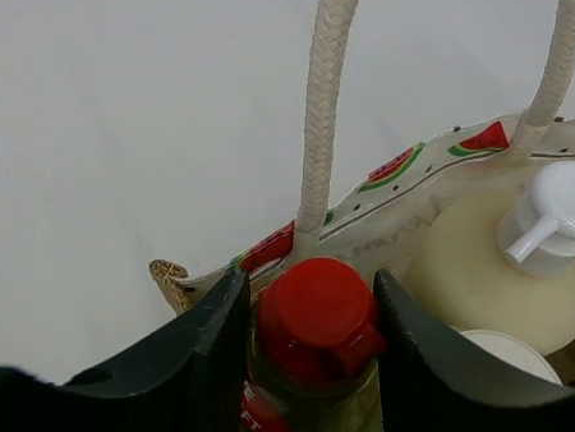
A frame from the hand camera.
Tell me: the spot at pixel (x=317, y=424) or the spot at pixel (x=396, y=30), which is nearer the camera? Answer: spot at pixel (x=317, y=424)
Work out how far the spot at pixel (x=396, y=30) is from the spot at pixel (x=274, y=322). (in cm) Number only. Answer: 39.5
Quick one: depth of the spot at pixel (x=368, y=161), in cm? Number only. Answer: 37.6
